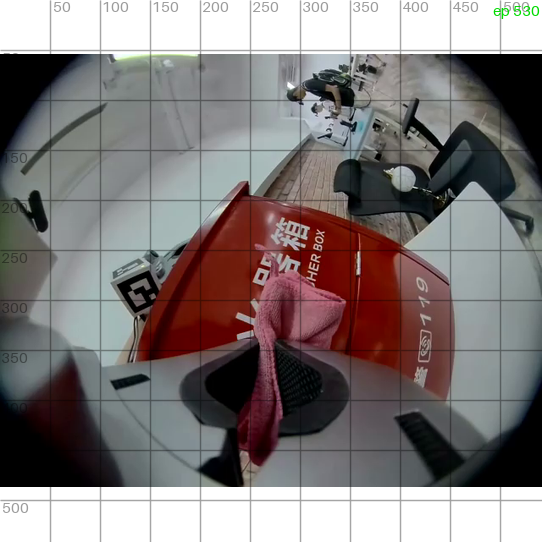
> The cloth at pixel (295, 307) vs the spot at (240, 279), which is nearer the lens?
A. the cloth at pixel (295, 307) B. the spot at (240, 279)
A
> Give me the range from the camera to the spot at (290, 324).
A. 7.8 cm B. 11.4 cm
B
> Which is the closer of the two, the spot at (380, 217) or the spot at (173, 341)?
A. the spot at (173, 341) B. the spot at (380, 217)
A
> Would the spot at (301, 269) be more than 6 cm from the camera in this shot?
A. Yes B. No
A
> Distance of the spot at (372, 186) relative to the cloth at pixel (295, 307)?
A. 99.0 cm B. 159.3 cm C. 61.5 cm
A
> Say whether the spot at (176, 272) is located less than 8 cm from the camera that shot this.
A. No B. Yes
A
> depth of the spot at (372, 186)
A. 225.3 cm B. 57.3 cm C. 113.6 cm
B
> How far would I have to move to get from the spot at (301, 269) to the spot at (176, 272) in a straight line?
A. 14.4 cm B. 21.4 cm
A
